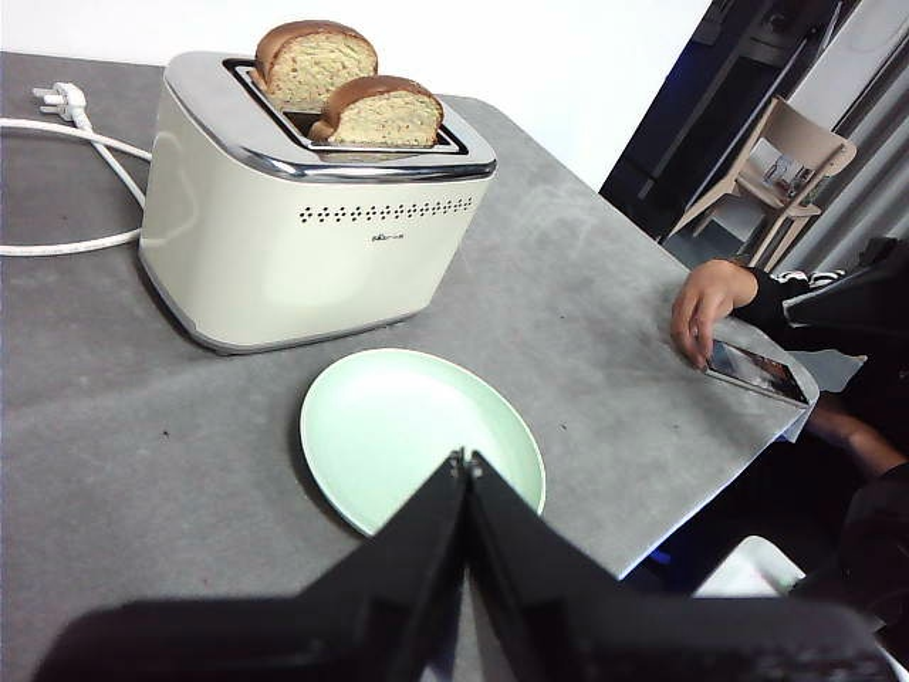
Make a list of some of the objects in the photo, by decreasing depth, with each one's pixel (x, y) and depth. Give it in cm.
white power plug: [66, 100]; 63.3 cm
light green plate: [375, 425]; 50.8 cm
bread slice: [298, 64]; 47.1 cm
bread slice: [379, 110]; 44.5 cm
white toaster: [257, 235]; 42.8 cm

